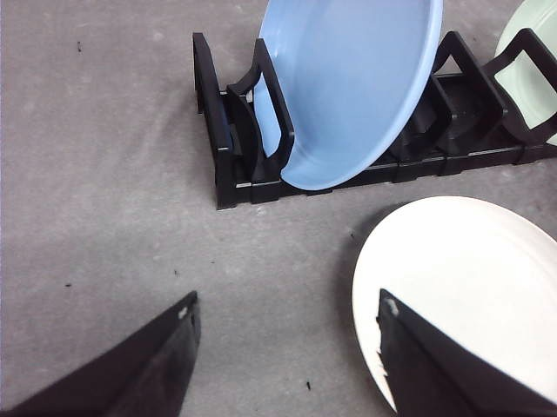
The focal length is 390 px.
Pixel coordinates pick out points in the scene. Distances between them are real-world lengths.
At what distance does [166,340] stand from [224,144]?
19.1 cm

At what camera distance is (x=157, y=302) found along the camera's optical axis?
286 mm

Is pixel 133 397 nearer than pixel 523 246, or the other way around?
pixel 133 397

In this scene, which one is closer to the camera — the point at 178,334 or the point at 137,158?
the point at 178,334

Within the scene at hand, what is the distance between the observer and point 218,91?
29.8 centimetres

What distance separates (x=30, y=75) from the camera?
1.223 ft

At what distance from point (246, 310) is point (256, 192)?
9.6cm

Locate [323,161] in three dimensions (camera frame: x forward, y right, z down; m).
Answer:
(0.313, 0.027, -0.037)

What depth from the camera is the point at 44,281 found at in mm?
281

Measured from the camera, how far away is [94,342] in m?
0.27

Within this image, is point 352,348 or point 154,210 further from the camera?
point 154,210

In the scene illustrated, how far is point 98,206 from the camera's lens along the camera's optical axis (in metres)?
0.32

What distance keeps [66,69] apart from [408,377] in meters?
0.41

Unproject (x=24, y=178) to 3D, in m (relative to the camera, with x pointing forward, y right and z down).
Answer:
(0.319, -0.212, -0.024)

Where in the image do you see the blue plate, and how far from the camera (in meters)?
[357, 78], 0.281 meters

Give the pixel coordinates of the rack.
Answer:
(236, 166)

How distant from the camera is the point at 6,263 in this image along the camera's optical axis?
0.28 m

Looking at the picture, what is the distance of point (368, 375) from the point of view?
28.3 cm

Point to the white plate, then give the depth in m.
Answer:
(461, 261), 0.337 m

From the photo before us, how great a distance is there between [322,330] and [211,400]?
0.09 metres
